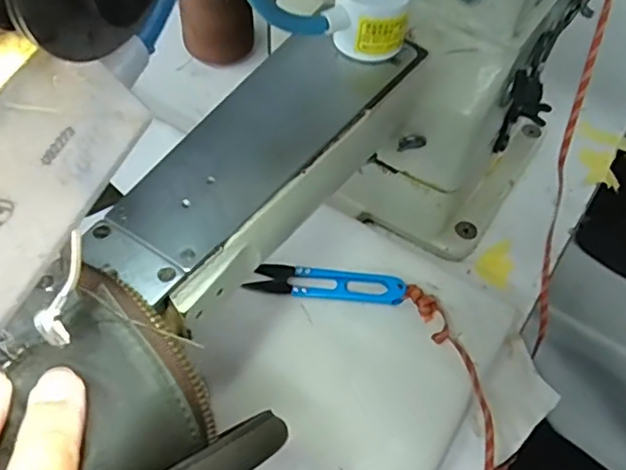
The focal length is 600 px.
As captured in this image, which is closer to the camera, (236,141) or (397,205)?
(236,141)

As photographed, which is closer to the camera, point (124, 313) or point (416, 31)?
point (124, 313)

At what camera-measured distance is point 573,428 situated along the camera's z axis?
2.390 feet

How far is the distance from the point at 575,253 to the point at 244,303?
0.466m

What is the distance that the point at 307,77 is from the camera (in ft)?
0.942

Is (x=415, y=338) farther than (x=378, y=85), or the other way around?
(x=415, y=338)

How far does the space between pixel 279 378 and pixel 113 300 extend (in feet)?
0.531

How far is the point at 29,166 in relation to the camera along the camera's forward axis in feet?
0.332

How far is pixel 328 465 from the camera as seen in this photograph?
317 mm

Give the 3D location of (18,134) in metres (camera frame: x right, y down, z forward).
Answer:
(-0.049, -0.017, 0.100)

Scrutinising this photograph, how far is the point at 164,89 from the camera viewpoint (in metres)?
0.508

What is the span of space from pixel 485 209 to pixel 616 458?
47.2 cm

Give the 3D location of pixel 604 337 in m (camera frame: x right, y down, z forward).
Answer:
(0.301, 0.106, 0.620)

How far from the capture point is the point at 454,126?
1.100ft

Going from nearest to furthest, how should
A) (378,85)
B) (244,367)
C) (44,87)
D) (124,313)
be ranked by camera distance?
(44,87) < (124,313) < (378,85) < (244,367)

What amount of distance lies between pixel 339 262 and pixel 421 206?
0.066 meters

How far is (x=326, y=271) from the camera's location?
14.95 inches

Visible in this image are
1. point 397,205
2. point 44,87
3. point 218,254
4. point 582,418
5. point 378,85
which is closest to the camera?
point 44,87

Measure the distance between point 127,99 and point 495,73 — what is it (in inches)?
9.56

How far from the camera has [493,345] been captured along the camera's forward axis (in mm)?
371

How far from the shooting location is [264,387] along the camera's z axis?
1.110 feet

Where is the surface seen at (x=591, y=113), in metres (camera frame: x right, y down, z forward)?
(0.234, -0.102, 0.504)

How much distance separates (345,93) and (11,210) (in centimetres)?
20.7
